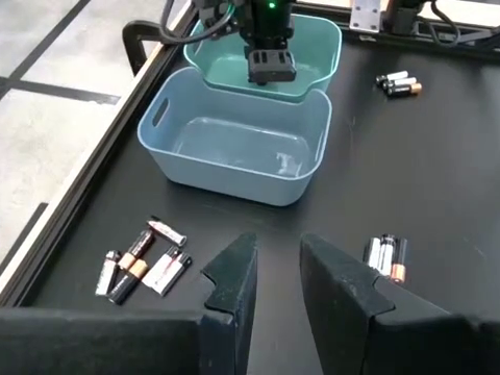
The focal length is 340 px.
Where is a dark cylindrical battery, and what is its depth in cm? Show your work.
Position in the image: (125, 286)
Endpoints: (113, 301), (144, 263)
Size in pixels = √((144 - 113)² + (301 - 263)²) = 49 px
Actual size ≈ 4.8 cm
Distance from the camera = focal length · actual size / size in pixels = 340 · 4.8 / 49 = 33.3 cm
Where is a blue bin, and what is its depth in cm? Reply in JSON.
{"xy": [234, 144], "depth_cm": 46.3}
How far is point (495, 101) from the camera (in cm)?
51.4
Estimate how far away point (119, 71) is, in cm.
182.5
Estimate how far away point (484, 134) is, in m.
0.477
